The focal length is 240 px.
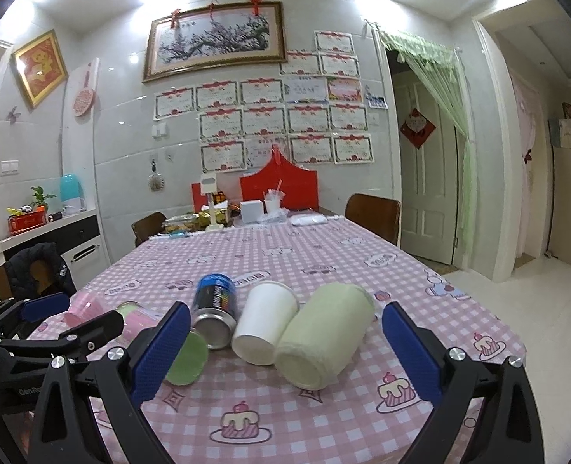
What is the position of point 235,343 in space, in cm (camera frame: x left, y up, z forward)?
(5.3, -12.0, 23.5)

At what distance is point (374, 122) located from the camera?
4.639ft

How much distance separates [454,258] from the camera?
6.256 ft

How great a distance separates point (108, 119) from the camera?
1.173 metres

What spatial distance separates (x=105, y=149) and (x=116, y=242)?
2.152ft

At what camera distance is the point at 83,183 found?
1216mm

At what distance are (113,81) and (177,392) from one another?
6.173 feet

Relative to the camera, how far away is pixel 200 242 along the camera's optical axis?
793 millimetres

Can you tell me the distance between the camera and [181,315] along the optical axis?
0.321 ft

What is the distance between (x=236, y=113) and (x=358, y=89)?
81.7 centimetres

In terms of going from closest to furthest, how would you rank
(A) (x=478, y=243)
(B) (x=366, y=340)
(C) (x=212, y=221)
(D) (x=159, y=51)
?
1. (B) (x=366, y=340)
2. (C) (x=212, y=221)
3. (D) (x=159, y=51)
4. (A) (x=478, y=243)

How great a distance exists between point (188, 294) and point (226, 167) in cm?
109.1

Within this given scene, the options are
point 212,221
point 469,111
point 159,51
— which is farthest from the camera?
point 469,111

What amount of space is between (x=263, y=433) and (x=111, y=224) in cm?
169.2

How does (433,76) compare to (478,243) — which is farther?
(478,243)

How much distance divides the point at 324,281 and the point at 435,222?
2.142 metres

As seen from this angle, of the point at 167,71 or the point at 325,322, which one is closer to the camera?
the point at 325,322

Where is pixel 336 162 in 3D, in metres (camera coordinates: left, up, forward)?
(-0.321, 0.436, 1.449)

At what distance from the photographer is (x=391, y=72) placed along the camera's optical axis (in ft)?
6.430

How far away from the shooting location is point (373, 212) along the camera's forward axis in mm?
968

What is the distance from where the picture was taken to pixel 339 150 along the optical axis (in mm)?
1433

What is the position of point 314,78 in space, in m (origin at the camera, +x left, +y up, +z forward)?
(-0.185, 0.981, 1.302)
